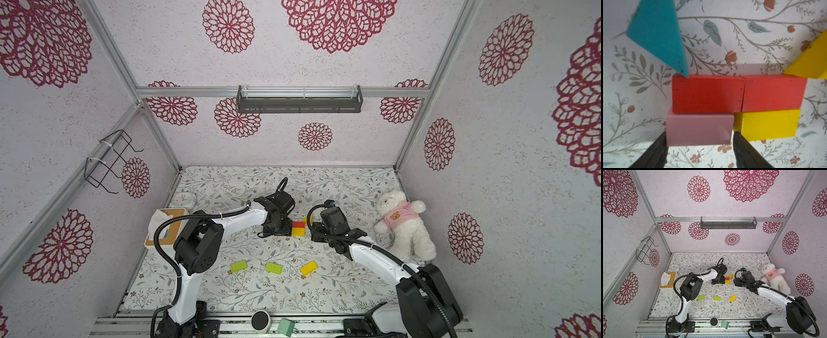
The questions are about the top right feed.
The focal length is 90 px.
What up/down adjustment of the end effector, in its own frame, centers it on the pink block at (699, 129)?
Up by 1.8 centimeters
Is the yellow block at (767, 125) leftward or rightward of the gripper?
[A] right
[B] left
[A]
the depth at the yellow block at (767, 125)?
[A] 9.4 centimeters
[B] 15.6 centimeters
[A]
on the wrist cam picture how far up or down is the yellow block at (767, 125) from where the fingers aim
Up by 1.1 centimeters
